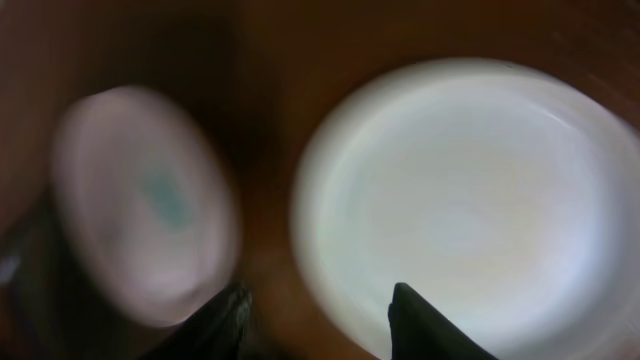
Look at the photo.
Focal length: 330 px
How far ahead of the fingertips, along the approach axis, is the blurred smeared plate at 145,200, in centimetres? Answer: Approximately 18.7 cm.
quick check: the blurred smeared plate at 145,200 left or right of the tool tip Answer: Left.
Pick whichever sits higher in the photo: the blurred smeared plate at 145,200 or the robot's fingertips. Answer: The blurred smeared plate at 145,200.
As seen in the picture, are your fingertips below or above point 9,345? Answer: Above.
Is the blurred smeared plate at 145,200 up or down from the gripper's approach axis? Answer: Down.
